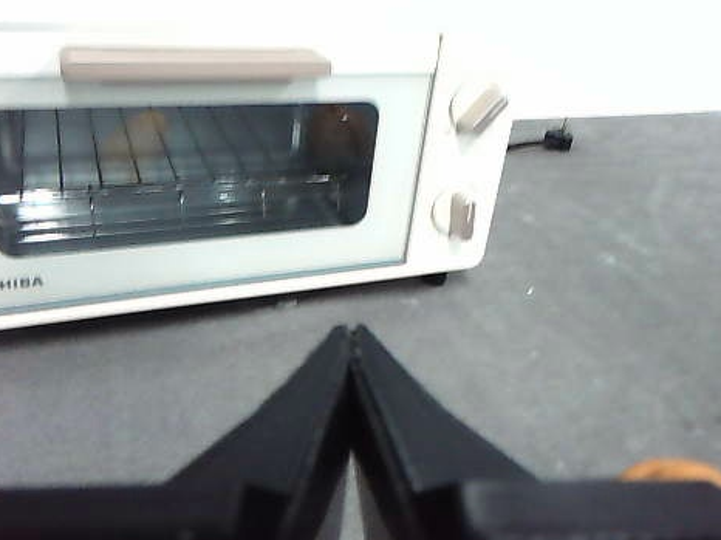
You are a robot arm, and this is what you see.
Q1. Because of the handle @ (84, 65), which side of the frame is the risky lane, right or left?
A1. Left.

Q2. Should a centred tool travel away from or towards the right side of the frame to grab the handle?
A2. Away from.

